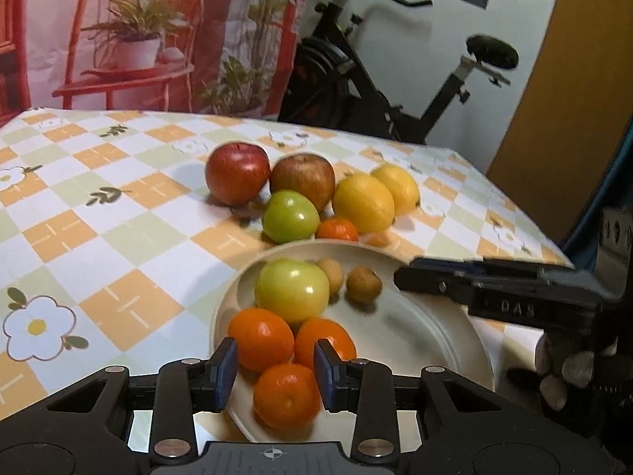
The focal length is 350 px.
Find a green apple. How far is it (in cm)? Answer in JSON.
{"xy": [289, 218], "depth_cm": 28.3}
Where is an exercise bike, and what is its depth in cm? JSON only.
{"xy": [317, 99], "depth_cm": 136.3}
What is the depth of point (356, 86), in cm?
125.1
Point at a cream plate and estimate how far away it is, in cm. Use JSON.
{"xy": [410, 332], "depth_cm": 25.3}
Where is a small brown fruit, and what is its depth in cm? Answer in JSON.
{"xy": [364, 284], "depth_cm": 25.3}
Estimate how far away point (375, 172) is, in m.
0.365
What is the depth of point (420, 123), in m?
1.146
